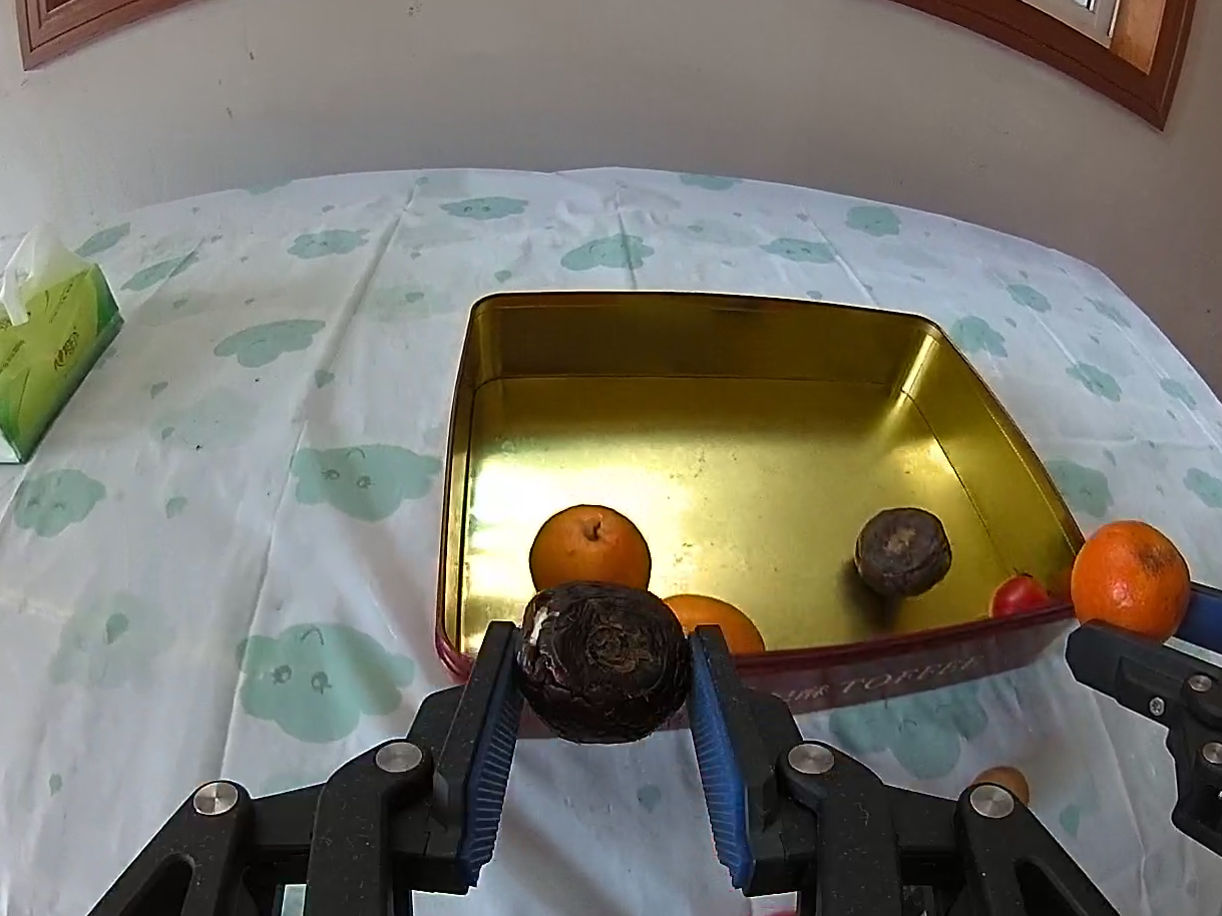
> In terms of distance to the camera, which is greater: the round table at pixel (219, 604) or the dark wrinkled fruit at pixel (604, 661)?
The more distant is the round table.
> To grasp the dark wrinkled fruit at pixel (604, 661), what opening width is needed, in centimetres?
Just about 3 cm.
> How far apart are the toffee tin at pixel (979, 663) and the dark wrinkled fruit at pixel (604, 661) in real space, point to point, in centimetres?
Straight line: 16 cm.
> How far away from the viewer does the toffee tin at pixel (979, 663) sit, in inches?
7 in, roughly.
